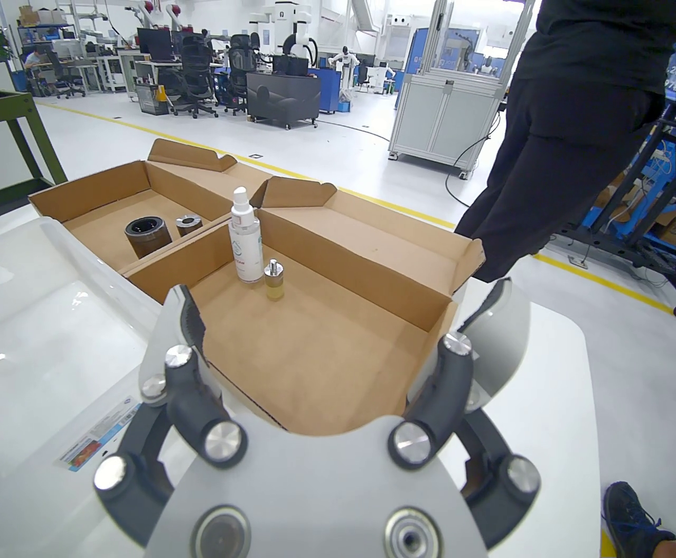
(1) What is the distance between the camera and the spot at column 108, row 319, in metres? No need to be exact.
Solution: The spot at column 108, row 319 sits about 0.32 metres away.
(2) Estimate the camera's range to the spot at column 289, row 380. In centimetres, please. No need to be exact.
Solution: Roughly 28 centimetres from the viewpoint.
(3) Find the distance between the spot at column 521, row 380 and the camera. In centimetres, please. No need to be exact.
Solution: It's roughly 30 centimetres from the lens.
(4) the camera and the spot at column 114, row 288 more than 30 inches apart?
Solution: no
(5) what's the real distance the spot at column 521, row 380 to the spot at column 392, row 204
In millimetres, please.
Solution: Just about 1806 millimetres.
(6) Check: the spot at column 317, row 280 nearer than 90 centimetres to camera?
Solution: yes
